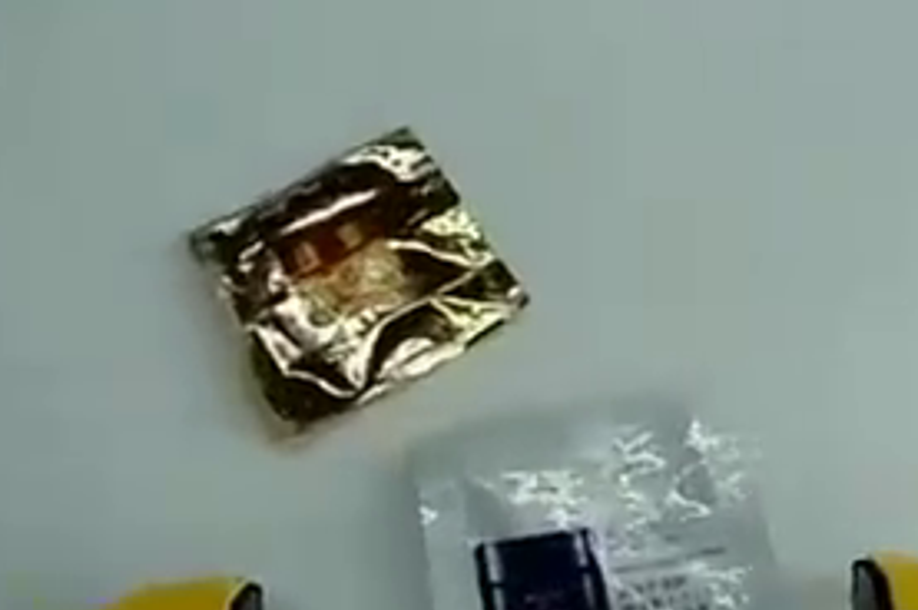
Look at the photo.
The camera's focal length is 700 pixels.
Test: the gold wrapper width greater than 8 centimeters? -> No
